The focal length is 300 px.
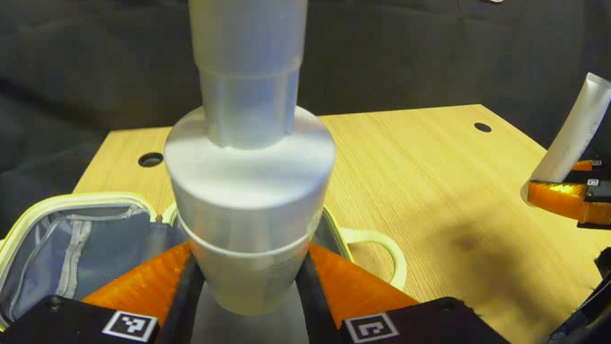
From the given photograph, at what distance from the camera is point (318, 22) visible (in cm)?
51.3

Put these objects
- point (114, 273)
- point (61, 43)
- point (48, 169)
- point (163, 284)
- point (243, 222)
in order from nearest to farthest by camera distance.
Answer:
point (243, 222), point (163, 284), point (114, 273), point (61, 43), point (48, 169)

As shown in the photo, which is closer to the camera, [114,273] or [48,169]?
[114,273]

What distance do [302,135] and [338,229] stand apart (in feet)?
0.920

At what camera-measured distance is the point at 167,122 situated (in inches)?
24.43

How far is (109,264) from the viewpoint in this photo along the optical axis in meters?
0.291

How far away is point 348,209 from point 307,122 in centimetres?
40.7

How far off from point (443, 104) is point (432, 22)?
0.292 m

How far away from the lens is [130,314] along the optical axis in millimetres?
69

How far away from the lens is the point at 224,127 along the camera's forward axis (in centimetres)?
7.0

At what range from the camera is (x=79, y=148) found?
58.9 centimetres

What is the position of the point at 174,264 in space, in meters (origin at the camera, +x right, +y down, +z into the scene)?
(-0.056, 0.050, 0.115)

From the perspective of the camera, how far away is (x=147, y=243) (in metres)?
0.295

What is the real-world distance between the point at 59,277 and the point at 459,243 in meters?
0.588

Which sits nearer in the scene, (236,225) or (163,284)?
(236,225)

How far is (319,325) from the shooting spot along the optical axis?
0.083 metres

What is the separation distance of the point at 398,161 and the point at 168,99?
0.520m

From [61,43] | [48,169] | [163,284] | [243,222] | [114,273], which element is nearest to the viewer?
[243,222]

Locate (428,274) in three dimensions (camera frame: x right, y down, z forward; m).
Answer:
(0.182, 0.173, 0.371)

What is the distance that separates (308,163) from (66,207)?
0.451m

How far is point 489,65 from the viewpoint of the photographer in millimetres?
690

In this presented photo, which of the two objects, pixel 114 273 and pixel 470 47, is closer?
pixel 114 273

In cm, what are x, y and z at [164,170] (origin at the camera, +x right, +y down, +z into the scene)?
(-27.7, 0.4, 52.6)
